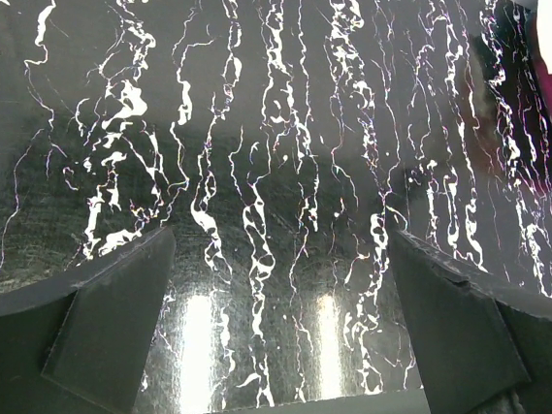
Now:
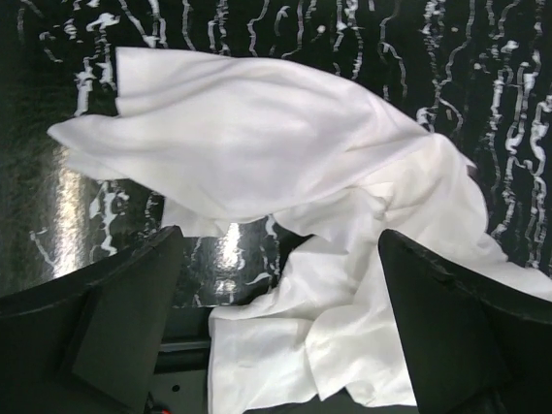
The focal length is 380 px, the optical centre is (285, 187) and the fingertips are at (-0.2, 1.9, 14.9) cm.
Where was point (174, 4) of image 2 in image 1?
[171, 143]
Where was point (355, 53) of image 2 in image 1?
[314, 175]
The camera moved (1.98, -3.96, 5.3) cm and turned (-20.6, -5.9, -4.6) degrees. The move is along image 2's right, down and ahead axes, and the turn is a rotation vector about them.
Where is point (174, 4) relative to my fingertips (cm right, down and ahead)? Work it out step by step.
In image 1: (171, 143)
Lens distortion: small
Without the rotation = (171, 143) rotated by (20.6, 5.9, 4.6) degrees = (212, -14)
Disparity in x = 212 - 174 = 38 px
Pixels from centre = 212 - 285 = -73 px
Depth = (focal length * move right - pixels from centre * move ahead) / disparity = (380 * 1.98 - (-73) * 5.3) / 38 = (752.4 - (-386.9)) / 38 = 1139.3 / 38 = 30.0 cm
Right of the camera: about -8.9 cm
Down from the camera: about -14.7 cm
From the fingertips = (right, down, depth) - fingertips = (-8.9, -14.7, 30.0) - (-0.2, 1.9, 14.9) = (-8.7, -16.6, 15.1) cm
Would the fingertips close on that exact spot? no
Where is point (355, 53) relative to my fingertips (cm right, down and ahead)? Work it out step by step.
In image 1: (314, 175)
Lens distortion: small
Without the rotation = (314, 175) rotated by (20.6, 5.9, 4.6) degrees = (365, 34)
Disparity in y = 34 - 53 = -19 px
Pixels from centre = 34 - 187 = -153 px
Depth = (focal length * move down - pixels from centre * move ahead) / disparity = (380 * (-3.96) - (-153) * 5.3) / (-19) = (-1504.8 - (-810.9)) / (-19) = -693.9 / (-19) = 36.5 cm
Right of the camera = (x - centre x) * depth / focal length = (355 - 285) * 36.5 / 380 = 6.7 cm
Down from the camera = (y - centre y) * depth / focal length = (53 - 187) * 36.5 / 380 = -12.9 cm
From the fingertips = (right, down, depth) - fingertips = (6.7, -12.9, 36.5) - (-0.2, 1.9, 14.9) = (6.9, -14.8, 21.6) cm
Would the fingertips close on that exact spot? no
